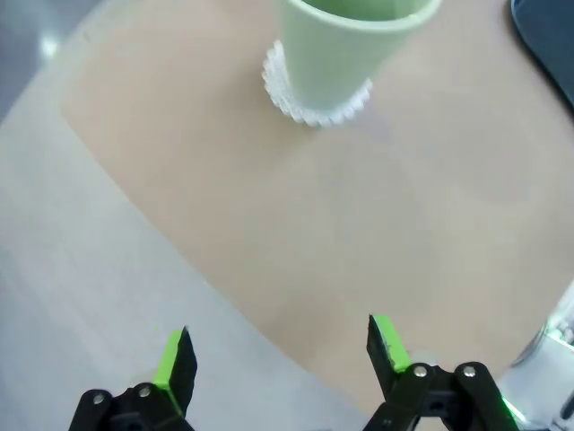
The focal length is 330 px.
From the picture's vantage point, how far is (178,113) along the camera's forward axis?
27.7cm

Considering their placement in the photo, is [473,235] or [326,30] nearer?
[326,30]

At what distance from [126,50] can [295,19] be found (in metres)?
0.234

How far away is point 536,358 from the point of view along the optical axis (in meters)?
0.372

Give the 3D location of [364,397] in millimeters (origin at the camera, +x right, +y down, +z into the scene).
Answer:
(83, 174, 286)

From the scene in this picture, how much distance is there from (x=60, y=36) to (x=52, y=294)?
30.9 centimetres

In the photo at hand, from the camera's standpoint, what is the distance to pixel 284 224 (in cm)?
27.9

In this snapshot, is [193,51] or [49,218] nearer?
[193,51]

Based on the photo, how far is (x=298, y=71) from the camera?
0.649 feet

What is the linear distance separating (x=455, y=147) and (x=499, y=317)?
18.7 cm

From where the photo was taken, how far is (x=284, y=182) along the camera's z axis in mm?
279

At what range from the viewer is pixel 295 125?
27.9cm

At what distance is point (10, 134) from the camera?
0.897 ft

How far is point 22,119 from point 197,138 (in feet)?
0.734

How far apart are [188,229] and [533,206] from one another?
361mm

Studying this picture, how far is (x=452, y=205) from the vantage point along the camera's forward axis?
28.2 cm

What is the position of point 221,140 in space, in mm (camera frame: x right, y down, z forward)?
(-53, -73, 278)

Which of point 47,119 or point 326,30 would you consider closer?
point 326,30

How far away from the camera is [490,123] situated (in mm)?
282

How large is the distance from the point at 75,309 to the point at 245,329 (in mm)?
207

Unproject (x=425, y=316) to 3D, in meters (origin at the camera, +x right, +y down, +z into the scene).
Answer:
(0.139, 0.090, 0.283)
